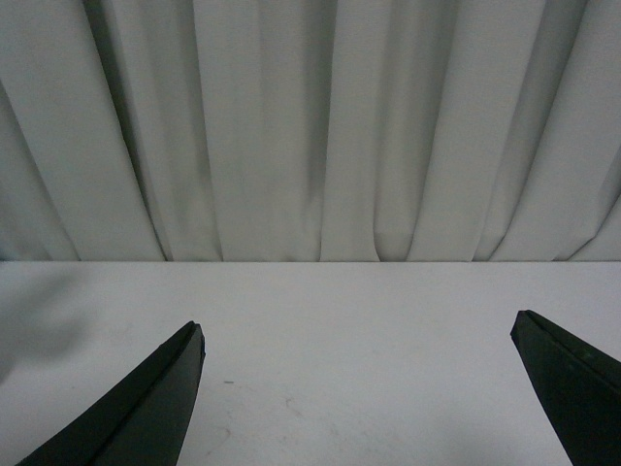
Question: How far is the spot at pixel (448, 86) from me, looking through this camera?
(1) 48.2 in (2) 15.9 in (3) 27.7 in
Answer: (2) 15.9 in

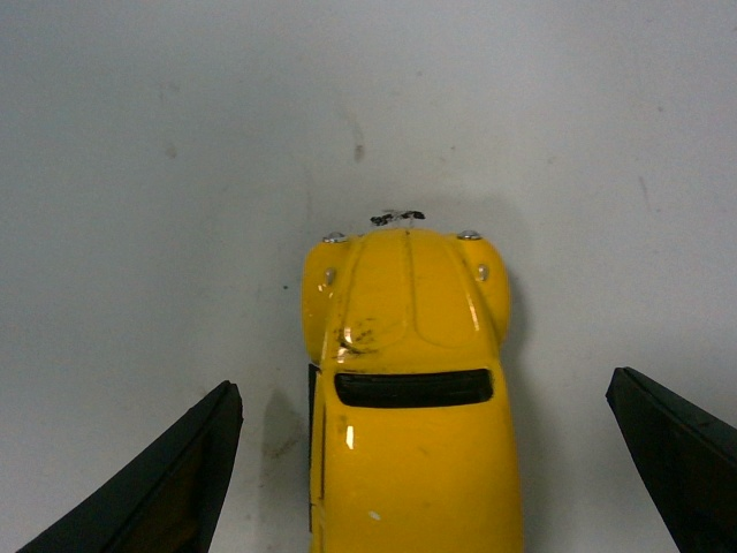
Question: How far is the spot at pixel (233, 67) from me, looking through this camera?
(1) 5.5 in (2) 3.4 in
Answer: (1) 5.5 in

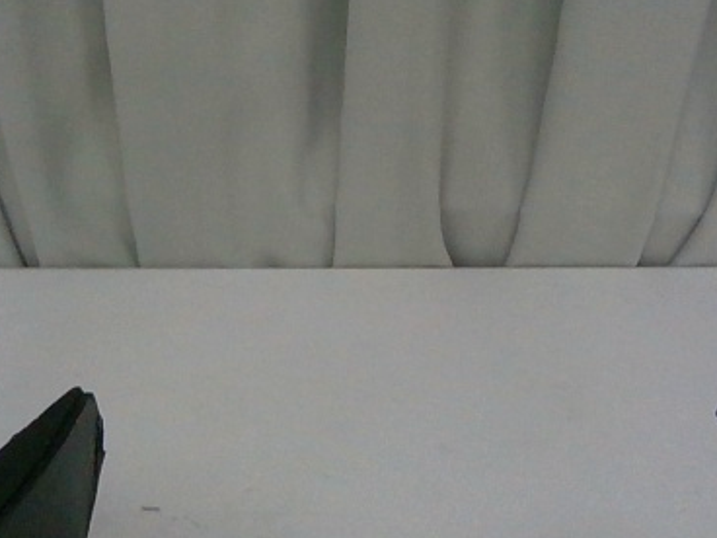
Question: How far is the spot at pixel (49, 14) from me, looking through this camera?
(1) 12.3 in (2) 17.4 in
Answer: (2) 17.4 in

